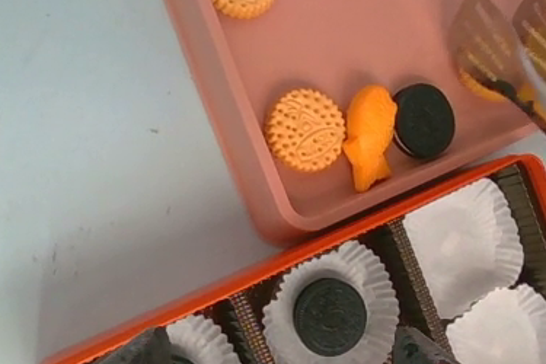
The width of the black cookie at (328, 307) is 0.047 m.
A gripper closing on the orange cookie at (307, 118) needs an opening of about 0.046 m.
